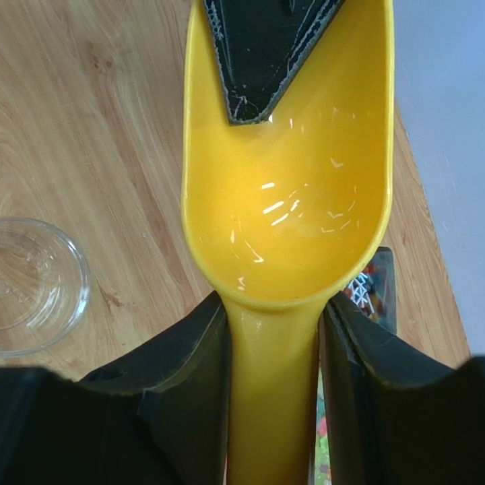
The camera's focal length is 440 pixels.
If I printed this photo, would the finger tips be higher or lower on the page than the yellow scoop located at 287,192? The finger tips are lower in the photo.
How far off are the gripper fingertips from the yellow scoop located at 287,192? About 1.5 inches straight-line.
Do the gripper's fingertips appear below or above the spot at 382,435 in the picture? The gripper's fingertips appear above the spot at 382,435 in the picture.
